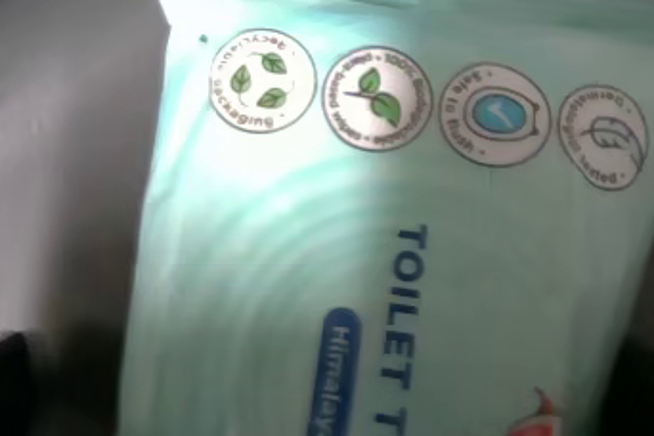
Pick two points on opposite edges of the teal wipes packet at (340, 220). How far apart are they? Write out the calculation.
Physical size ~ 7.9 cm
Endpoints: (146, 203), (649, 248)
Size in pixels = sqrt((649 - 146)**2 + (248 - 203)**2) = 505 px
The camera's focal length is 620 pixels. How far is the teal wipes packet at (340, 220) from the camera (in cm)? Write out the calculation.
Depth = focal length * physical size / size in pixels = 620 * 7.9 / 505 = 9.7 cm
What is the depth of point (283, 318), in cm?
9.0
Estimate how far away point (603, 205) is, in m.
0.095
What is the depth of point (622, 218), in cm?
9.5
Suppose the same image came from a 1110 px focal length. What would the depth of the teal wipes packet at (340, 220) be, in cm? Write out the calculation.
Depth = focal length * physical size / size in pixels = 1110 * 7.9 / 505 = 17.4 cm
